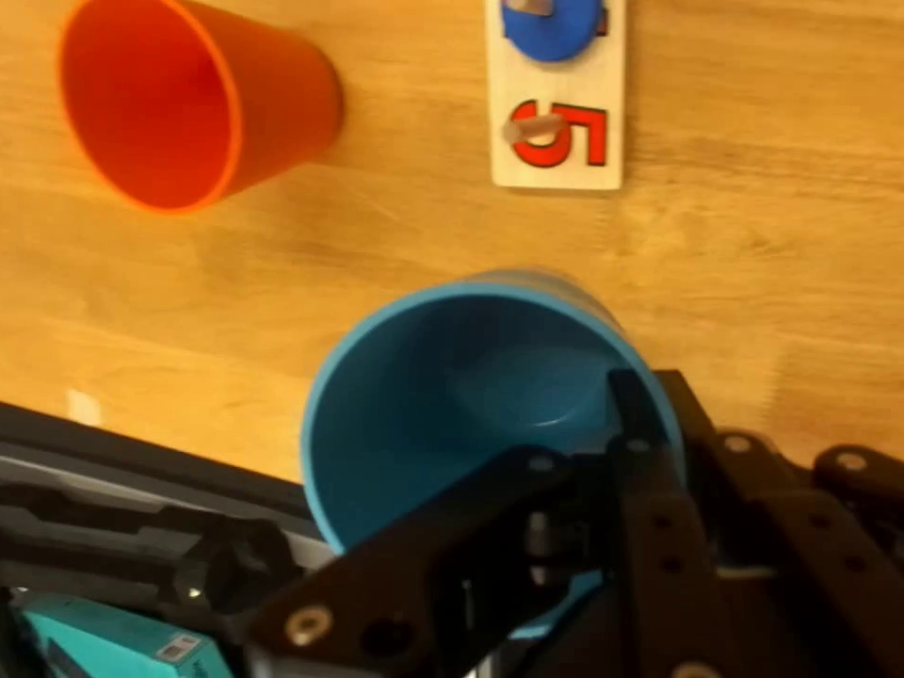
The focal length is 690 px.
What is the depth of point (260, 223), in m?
0.351
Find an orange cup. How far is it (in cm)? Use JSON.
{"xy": [201, 90], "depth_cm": 31.1}
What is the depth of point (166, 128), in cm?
29.3
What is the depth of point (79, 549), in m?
0.849
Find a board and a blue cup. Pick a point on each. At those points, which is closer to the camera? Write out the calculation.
Board: at (569, 158), depth ≈ 28.0 cm
Blue cup: at (464, 375), depth ≈ 20.2 cm
Comparison: 20.2 < 28.0
Closer to the camera: blue cup
